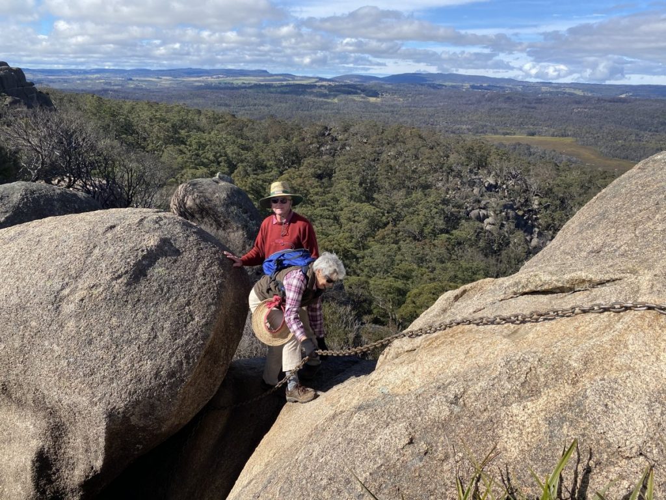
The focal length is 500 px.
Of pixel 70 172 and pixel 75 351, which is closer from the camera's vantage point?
pixel 75 351

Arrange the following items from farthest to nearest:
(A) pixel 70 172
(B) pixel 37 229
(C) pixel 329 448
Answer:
(A) pixel 70 172
(B) pixel 37 229
(C) pixel 329 448

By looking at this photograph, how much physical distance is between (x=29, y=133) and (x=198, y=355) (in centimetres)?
2010

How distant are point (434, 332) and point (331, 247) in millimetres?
28289

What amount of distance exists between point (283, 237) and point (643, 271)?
129 inches

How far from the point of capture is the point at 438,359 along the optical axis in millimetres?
3947

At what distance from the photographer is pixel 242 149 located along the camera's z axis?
178 feet

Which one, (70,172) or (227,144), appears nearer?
(70,172)

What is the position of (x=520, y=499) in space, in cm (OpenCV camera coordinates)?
(109, 145, 290)

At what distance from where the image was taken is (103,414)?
437cm

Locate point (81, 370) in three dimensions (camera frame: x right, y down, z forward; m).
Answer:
(-2.23, 1.07, 4.43)

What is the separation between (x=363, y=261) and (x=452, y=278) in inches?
233

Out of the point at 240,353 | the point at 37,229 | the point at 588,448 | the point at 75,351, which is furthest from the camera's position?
the point at 240,353

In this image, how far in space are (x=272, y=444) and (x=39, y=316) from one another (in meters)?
2.46

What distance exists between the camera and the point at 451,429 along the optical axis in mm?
3260

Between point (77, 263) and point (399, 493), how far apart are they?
3.58 meters

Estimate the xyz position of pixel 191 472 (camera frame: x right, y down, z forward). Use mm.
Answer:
(-1471, 2309, 5195)

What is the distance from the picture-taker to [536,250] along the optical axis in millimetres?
46875

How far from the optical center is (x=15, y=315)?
4633mm

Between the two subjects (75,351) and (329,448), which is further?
(75,351)

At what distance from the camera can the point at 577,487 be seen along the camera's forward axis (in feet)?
9.34

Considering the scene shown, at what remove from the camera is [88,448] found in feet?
14.9

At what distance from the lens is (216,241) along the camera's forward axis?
5.56 metres
